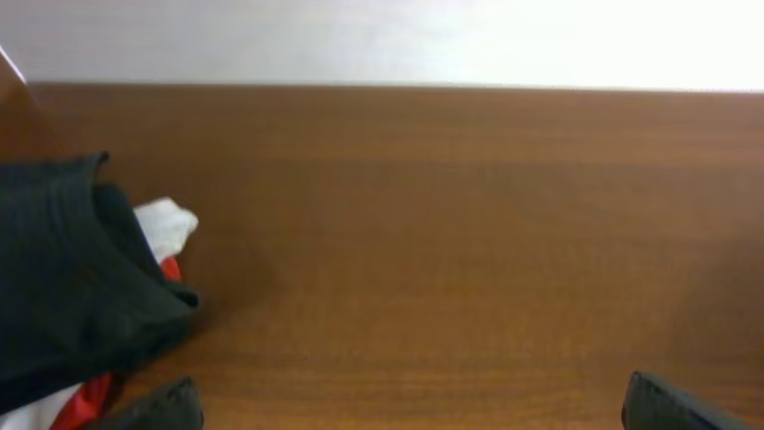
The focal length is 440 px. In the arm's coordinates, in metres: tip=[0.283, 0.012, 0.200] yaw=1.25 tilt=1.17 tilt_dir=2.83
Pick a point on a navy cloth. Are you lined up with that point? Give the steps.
Navy cloth: pixel (87, 313)
Where the gripper would land if lowered vertically: below the image
Gap right in the image: about -0.200 m
Gap up in the image: about 0.101 m
Image right, in the arm's axes = (cos(yaw), sin(yaw)) = (cos(1.25), sin(1.25)) = (0.315, 0.949)
Image up, in the arm's axes = (-sin(yaw), cos(yaw)) = (-0.949, 0.315)
Move = gap right * image right + gap up * image up = -0.200 * (0.315, 0.949) + 0.101 * (-0.949, 0.315) = (-0.159, -0.158) m
Target = tip + move = (0.283, 0.012) + (-0.159, -0.158) = (0.124, -0.146) m
Distance to move = sqrt((-0.159)^2 + (-0.158)^2) = 0.224 m
Lined up (within 0.02 m)? 0.224 >= 0.02, so no
